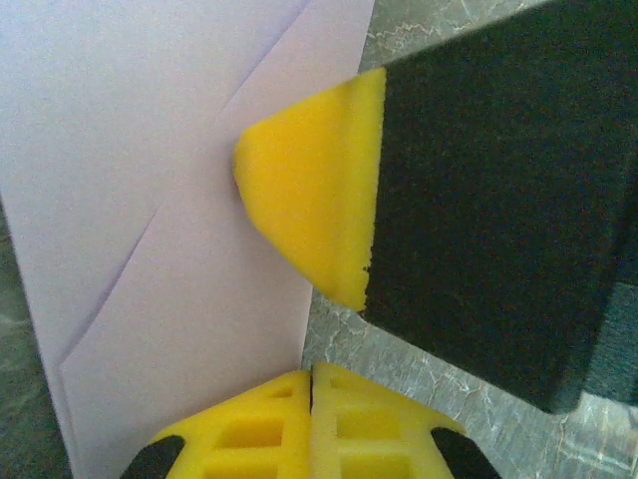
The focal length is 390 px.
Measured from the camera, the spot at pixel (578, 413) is 22.5 cm away.
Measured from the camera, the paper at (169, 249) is 7.4 cm away.
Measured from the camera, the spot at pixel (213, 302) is 8.0 cm away.
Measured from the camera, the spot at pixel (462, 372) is 14.2 cm away.
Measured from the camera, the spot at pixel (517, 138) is 4.4 cm away.
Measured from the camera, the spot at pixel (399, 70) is 4.8 cm away.
